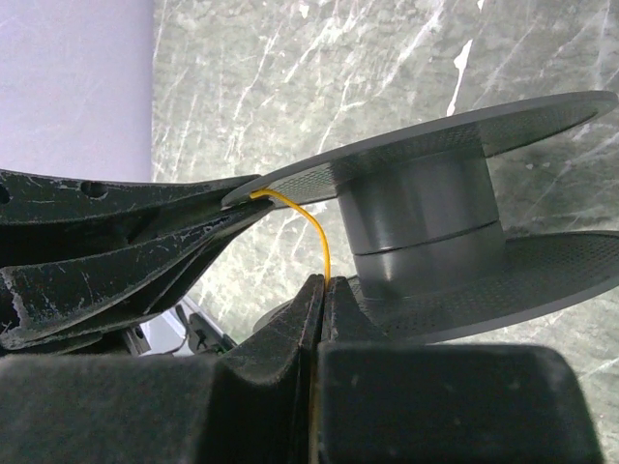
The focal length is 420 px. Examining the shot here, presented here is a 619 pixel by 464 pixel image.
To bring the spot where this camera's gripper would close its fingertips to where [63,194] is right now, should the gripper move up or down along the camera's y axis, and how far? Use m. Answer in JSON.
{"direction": "up", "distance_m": 0.031}

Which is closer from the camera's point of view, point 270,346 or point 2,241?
point 270,346

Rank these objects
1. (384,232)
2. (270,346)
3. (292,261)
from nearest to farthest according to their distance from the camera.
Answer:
(270,346) → (384,232) → (292,261)

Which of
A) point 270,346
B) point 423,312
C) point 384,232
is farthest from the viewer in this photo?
point 384,232

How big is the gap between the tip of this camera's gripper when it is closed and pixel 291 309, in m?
0.045

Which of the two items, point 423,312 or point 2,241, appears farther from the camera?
point 423,312

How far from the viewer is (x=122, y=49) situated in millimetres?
636

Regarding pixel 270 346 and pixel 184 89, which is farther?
pixel 184 89

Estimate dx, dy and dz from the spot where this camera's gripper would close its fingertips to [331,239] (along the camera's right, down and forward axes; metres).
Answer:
(0.015, -0.011, 0.276)

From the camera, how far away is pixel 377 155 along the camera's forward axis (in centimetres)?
16.4

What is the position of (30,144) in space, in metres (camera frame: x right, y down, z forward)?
(-0.388, -0.122, 0.616)

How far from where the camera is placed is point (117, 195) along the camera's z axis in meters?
0.169

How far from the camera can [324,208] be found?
0.425m

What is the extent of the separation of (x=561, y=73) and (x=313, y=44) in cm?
22.8

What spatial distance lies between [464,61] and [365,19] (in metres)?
0.103

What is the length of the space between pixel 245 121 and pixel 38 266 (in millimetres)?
391

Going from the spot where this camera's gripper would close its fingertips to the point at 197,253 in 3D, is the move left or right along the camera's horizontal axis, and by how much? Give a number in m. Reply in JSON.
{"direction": "left", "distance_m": 0.059}

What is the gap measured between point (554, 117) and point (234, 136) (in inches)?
16.26

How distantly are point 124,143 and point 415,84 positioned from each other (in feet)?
1.737

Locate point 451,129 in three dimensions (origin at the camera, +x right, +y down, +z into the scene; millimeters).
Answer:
(50, -36, 143)

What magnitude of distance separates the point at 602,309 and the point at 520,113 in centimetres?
18.2

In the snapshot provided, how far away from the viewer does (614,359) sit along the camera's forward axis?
9.85 inches

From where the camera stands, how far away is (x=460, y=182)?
0.184 metres

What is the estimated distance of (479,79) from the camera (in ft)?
0.938

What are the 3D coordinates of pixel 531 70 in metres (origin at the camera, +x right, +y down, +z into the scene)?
(0.144, -0.105, 0.259)

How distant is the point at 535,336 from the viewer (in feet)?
0.940

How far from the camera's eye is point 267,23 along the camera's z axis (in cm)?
44.1
